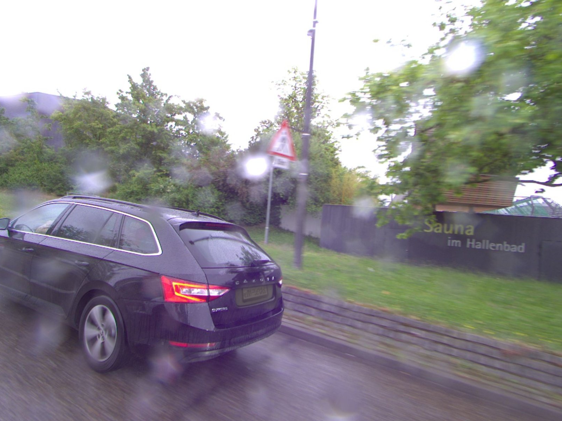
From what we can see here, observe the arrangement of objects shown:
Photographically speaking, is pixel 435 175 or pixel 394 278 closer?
pixel 394 278

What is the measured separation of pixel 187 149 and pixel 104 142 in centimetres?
689

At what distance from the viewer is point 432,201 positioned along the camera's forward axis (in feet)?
30.6

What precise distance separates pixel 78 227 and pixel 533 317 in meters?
6.00

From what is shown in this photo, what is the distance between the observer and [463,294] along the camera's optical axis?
19.4 feet

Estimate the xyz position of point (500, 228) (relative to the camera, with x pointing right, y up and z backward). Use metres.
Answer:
(11.36, -0.93, -18.36)

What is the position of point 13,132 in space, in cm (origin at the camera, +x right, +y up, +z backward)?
(-2385, 667, -3034)

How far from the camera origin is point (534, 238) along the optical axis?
17.8 meters

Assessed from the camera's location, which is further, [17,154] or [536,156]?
[17,154]

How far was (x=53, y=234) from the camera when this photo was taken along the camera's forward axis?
3.65m

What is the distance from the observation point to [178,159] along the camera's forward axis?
2469 cm

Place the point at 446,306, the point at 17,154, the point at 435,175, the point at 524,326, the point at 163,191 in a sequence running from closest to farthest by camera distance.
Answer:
the point at 524,326
the point at 446,306
the point at 435,175
the point at 163,191
the point at 17,154

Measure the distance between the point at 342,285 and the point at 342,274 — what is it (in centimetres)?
81

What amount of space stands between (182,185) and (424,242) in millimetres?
15958

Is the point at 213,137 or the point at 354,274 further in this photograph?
the point at 213,137

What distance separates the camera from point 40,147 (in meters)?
28.7

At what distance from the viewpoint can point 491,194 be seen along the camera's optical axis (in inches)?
671

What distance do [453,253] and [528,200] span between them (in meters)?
39.1

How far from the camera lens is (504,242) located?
1824cm

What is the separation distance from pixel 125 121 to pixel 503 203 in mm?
26526

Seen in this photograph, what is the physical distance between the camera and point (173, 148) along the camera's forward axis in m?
24.9

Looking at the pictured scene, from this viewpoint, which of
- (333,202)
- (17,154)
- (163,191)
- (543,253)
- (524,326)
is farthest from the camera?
(17,154)

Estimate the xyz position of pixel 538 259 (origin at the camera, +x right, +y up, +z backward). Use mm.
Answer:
(12915, -2398, -17753)
